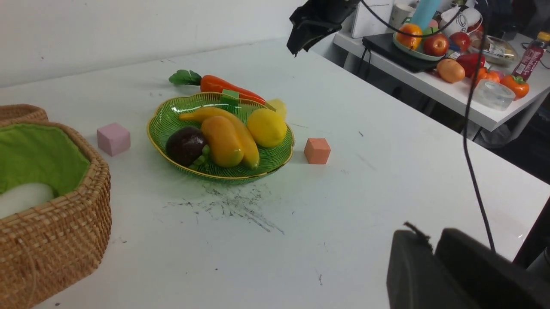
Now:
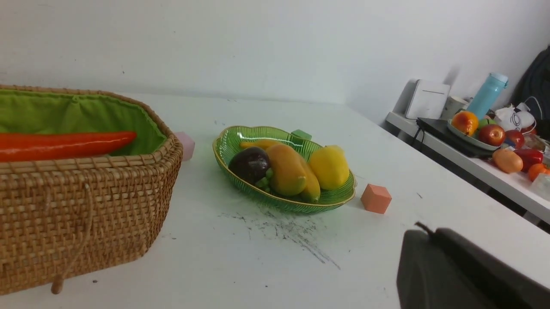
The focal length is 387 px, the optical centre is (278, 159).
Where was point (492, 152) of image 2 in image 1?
[436, 63]
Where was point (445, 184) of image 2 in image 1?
[387, 114]
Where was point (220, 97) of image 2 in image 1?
[153, 59]
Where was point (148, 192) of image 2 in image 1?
[83, 224]
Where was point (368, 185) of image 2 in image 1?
[309, 140]
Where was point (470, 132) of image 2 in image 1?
[414, 45]
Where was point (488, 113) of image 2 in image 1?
[435, 16]
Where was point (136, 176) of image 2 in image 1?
[66, 216]
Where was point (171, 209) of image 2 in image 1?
[118, 210]
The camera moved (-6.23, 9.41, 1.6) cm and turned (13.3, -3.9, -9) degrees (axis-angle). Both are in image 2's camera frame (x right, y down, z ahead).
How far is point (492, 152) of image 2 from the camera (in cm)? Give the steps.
Same point in image 1: (436, 63)
Lens distortion: small
With the camera's turn undone = (436, 63) rotated by (-13.3, 3.9, 9) degrees = (470, 181)
Shift in y = 181 − 152 = 29 px
Pixels from centre = 181 − 159 = 22 px
Depth = (focal length × move down − pixels from centre × move ahead) / shift = (387 × 9.41 − 22 × 1.6) / 29 = (3641.67 − 35.2) / 29 = 3606.47 / 29 = 124.4 cm
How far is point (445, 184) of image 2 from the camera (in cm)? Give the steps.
Same point in image 1: (387, 114)
Lens distortion: small
With the camera's turn undone = (387, 114) rotated by (-13.3, 3.9, 9) degrees = (415, 224)
Shift in y = 224 − 184 = 40 px
Pixels from centre = 224 − 159 = 65 px
Depth = (focal length × move down − pixels from centre × move ahead) / shift = (387 × 9.41 − 65 × 1.6) / 40 = (3641.67 − 104) / 40 = 3537.67 / 40 = 88.4 cm
